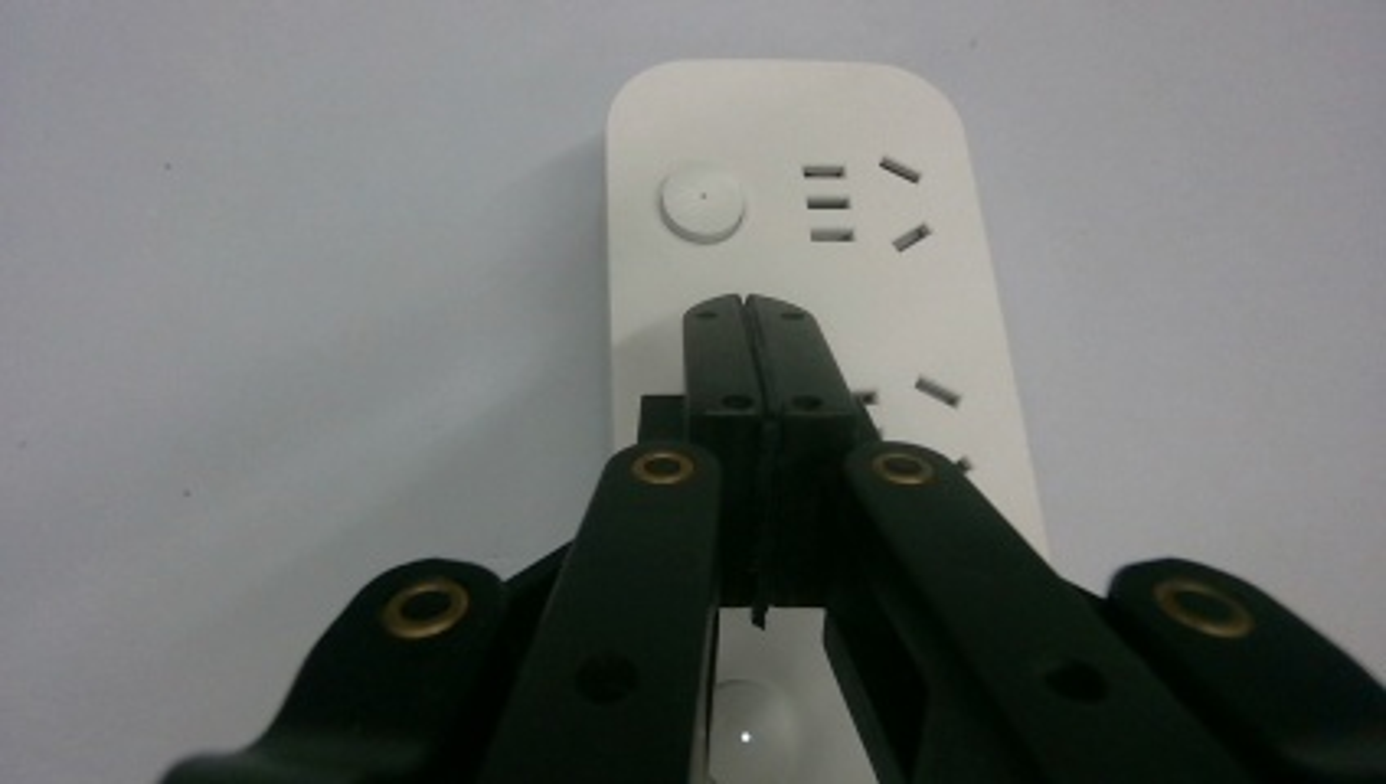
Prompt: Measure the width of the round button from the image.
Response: 1.5cm

